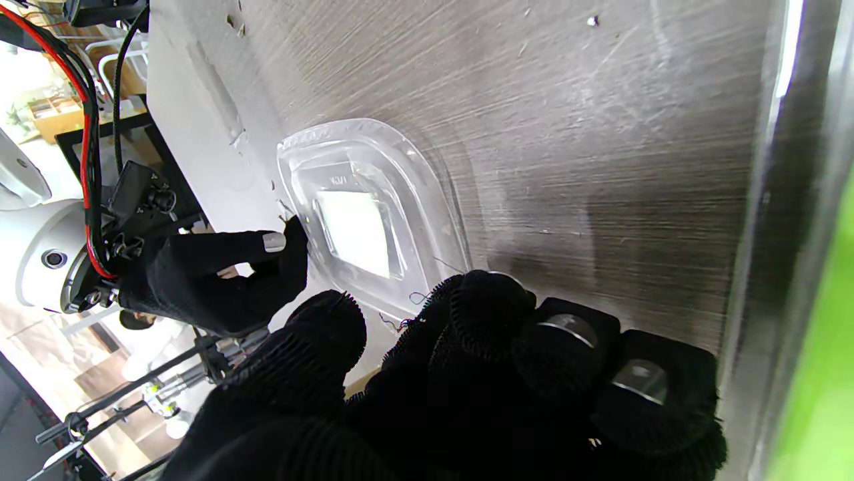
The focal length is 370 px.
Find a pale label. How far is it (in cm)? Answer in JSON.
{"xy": [373, 220], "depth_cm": 21.3}
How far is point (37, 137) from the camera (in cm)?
245.4
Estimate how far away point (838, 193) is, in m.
0.07
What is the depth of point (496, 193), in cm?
13.1
